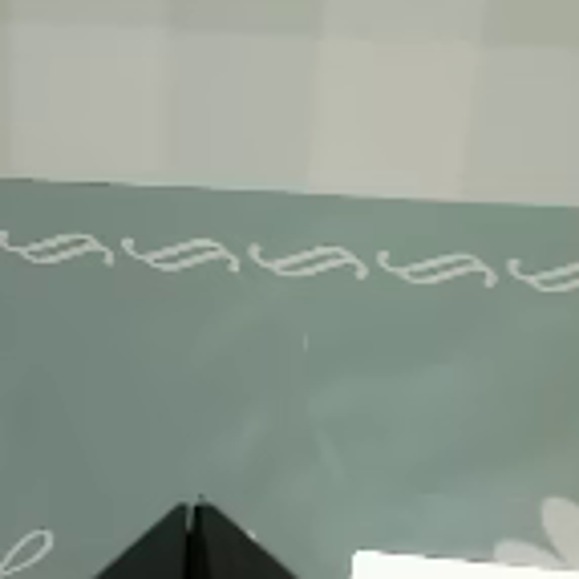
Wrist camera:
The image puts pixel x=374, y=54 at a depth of 10.6 inches.
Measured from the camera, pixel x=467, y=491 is 12.3 inches away.
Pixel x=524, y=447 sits 12.1 inches from the camera.
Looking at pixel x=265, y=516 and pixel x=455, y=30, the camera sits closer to pixel x=455, y=30.
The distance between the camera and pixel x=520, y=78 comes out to 10.7 inches.
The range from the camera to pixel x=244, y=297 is 11.4 inches.
